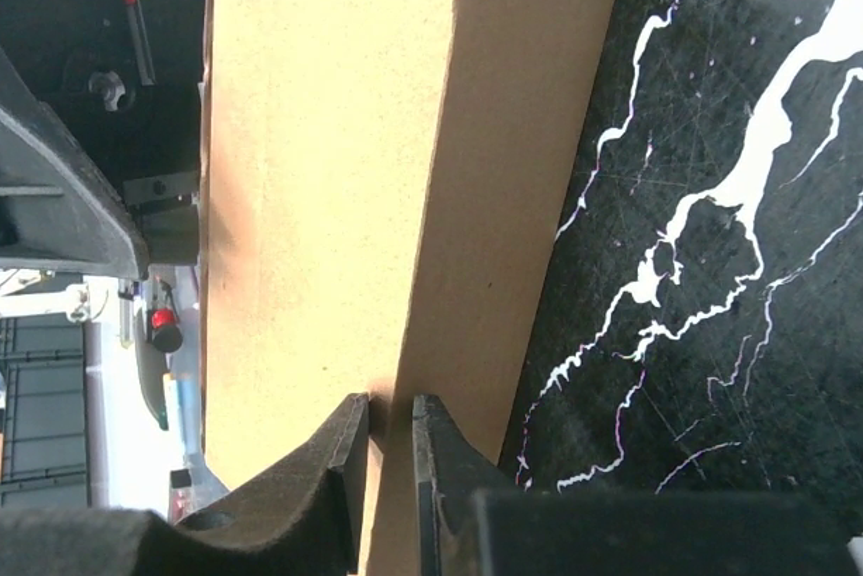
Is 3.7 centimetres more than the distance from the fingertips to the box at (397, 99)? (Y/N)
N

